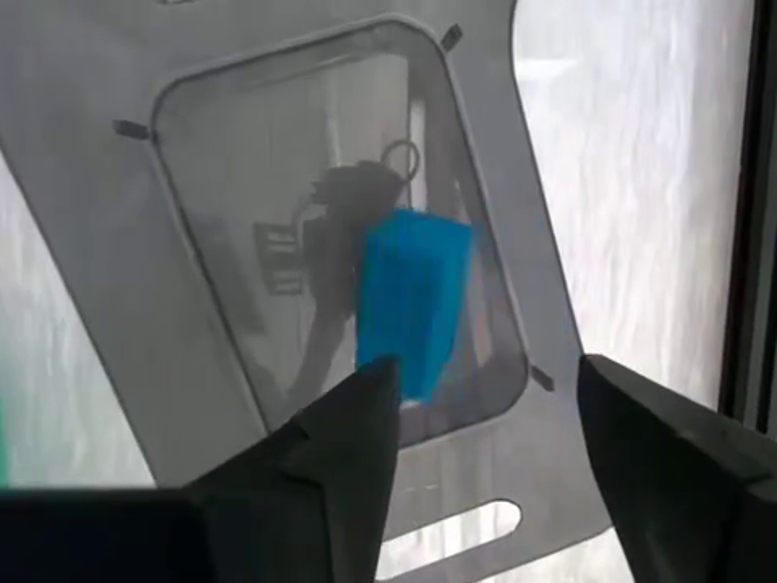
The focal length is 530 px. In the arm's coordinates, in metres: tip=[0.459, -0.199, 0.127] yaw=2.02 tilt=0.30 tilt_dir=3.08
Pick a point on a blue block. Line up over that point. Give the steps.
Blue block: pixel (407, 300)
Going straight down, the gripper lands at: (422, 315)
Offset right in the image ~ -0.006 m
Offset up in the image ~ 0.006 m
Image right, in the arm's axes = (cos(yaw), sin(yaw)) = (cos(2.02), sin(2.02)) = (-0.434, 0.901)
Image up, in the arm's axes = (-sin(yaw), cos(yaw)) = (-0.901, -0.434)
Move = offset right * image right + offset up * image up = -0.006 * (-0.434, 0.901) + 0.006 * (-0.901, -0.434) = (-0.003, -0.008) m
Target = tip + move = (0.459, -0.199) + (-0.003, -0.008) = (0.456, -0.207) m
Distance to move = sqrt((-0.003)**2 + (-0.008)**2) = 0.009 m
Already lined up (within 0.02 m)? 0.009 < 0.02, so yes
